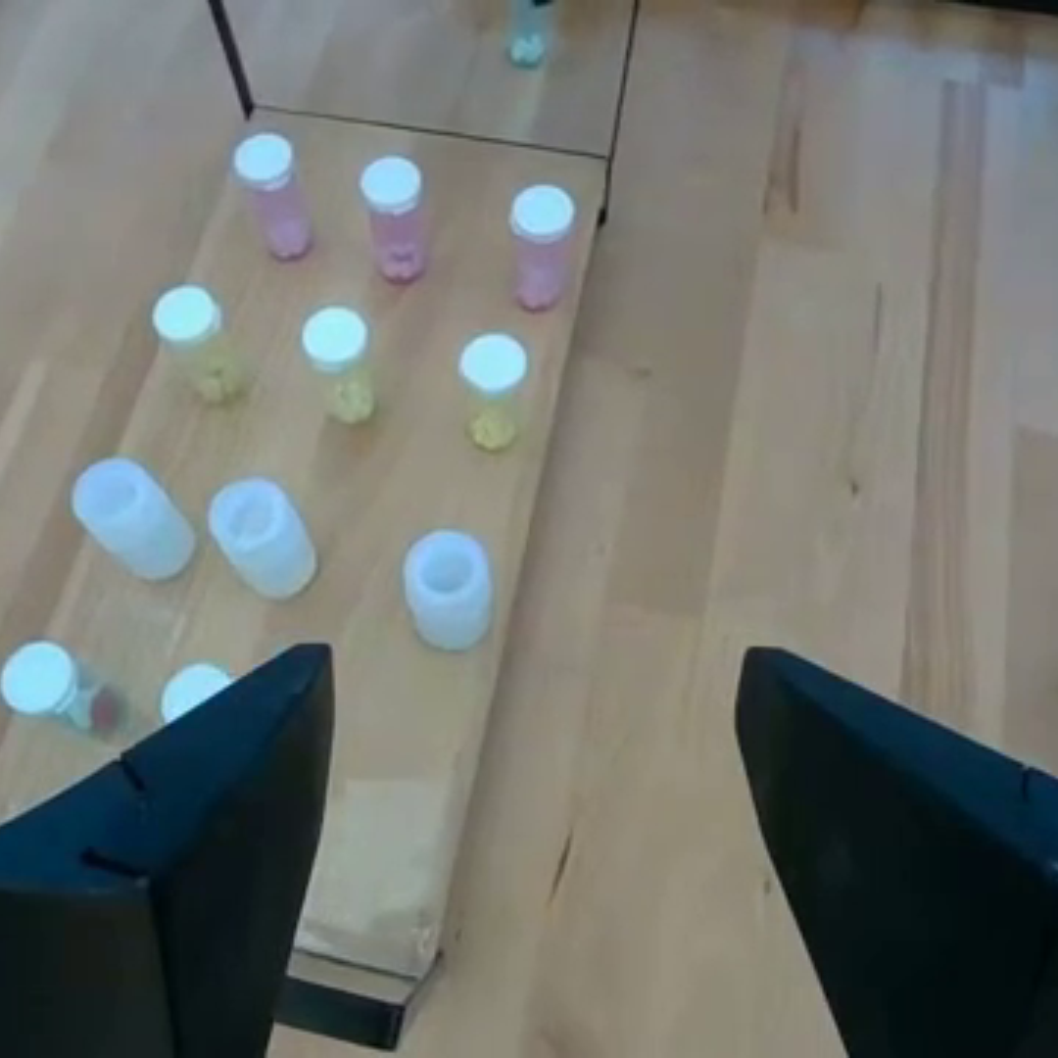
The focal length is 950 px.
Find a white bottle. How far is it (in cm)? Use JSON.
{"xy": [130, 515], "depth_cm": 37.2}
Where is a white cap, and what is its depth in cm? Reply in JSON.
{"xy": [392, 177], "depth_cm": 42.3}
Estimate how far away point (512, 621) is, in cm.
45.6
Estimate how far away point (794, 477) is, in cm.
47.9
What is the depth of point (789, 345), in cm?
50.8
